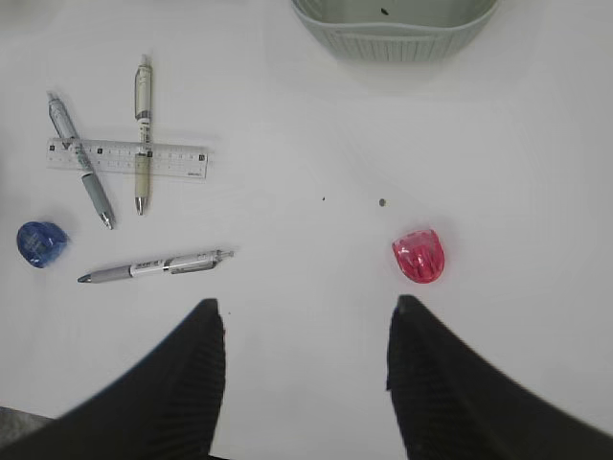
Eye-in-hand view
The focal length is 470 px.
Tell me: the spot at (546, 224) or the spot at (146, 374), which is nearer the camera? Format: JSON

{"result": "spot at (146, 374)"}

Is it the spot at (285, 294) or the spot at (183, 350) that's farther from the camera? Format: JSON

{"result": "spot at (285, 294)"}

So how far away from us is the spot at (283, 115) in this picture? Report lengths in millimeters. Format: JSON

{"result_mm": 418}

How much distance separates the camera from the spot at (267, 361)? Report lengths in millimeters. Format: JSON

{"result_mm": 408}

